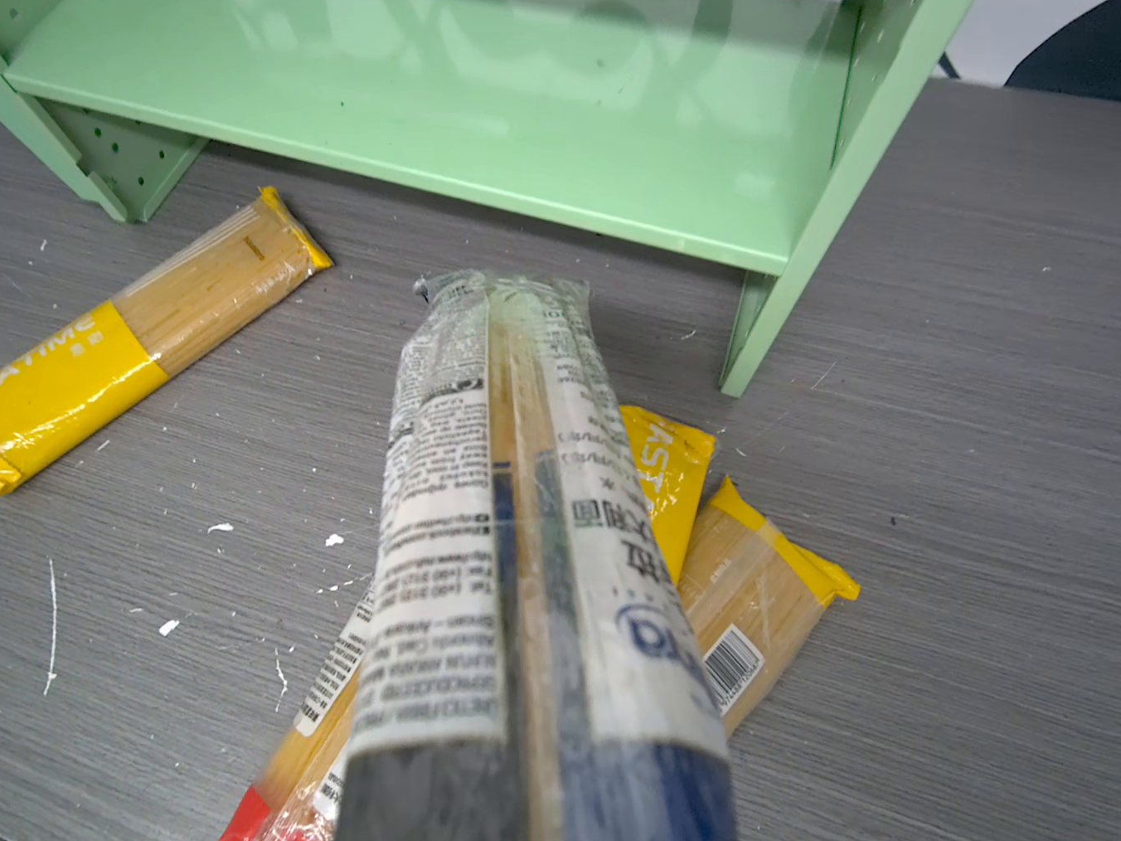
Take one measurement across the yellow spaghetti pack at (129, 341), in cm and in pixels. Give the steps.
Actual size ≈ 6.8 cm
Edge pixels: (103, 304), (160, 385)
Size in pixels = √((160 - 103)² + (385 - 304)²) = 99 px
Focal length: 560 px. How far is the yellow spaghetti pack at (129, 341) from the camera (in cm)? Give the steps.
Distance = focal length × actual size / size in pixels = 560 × 6.8 / 99 = 38.5 cm
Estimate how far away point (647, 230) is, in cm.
26.7
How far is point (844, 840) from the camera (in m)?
0.27
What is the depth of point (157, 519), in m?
0.36
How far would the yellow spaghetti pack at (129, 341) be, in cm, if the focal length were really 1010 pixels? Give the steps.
Distance = focal length × actual size / size in pixels = 1010 × 6.8 / 99 = 69.4 cm
